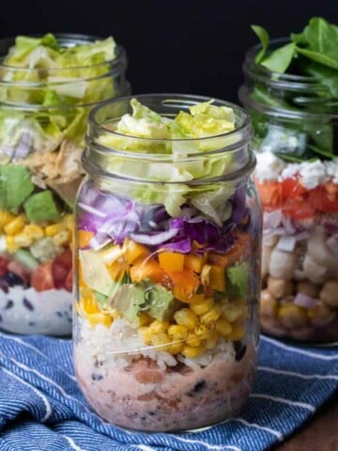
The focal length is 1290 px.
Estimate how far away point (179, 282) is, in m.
0.57
